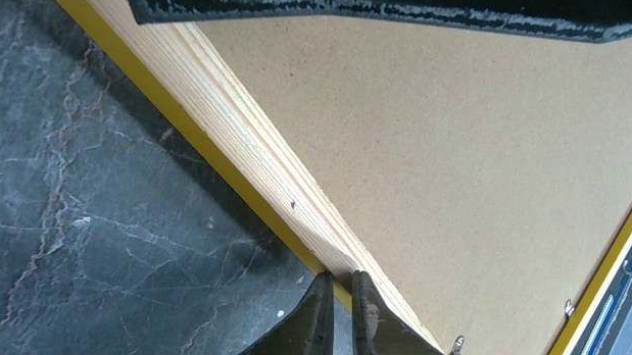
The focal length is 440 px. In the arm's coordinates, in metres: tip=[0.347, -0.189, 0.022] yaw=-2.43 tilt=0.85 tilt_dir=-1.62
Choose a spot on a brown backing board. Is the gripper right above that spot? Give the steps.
Brown backing board: pixel (476, 140)
Spot straight below the gripper: (318, 269)
Error right in the picture ≈ 0.083 m
Error up in the picture ≈ 0.039 m
Picture right, in the arm's axes = (cos(yaw), sin(yaw)) = (cos(-2.43), sin(-2.43)) = (-0.757, -0.653)
Picture up, in the arm's axes = (-sin(yaw), cos(yaw)) = (0.653, -0.757)
Move = error right × picture right + error up × picture up = 0.083 × (-0.757, -0.653) + 0.039 × (0.653, -0.757) = (-0.037, -0.084) m
Target = tip + move = (0.347, -0.189) + (-0.037, -0.084) = (0.310, -0.273) m
Length of the move = √((-0.037)² + (-0.084)²) = 0.092 m
Lined up (within 0.02 m)? 0.092 ≥ 0.02, so no
